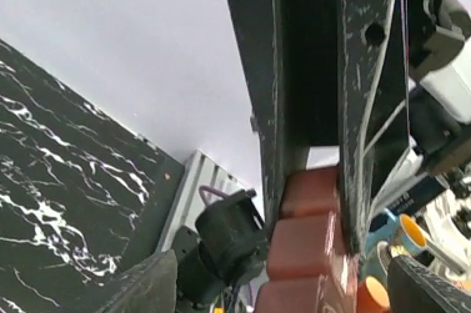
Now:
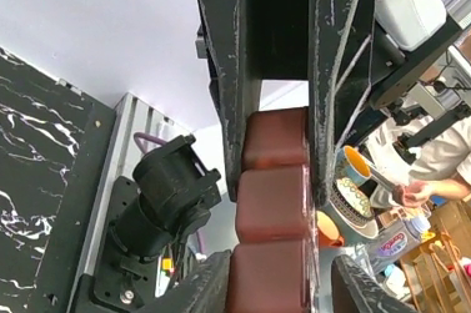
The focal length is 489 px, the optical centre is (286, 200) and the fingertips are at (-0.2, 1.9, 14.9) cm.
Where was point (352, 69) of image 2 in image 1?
[387, 130]
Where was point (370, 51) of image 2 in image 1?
[406, 116]
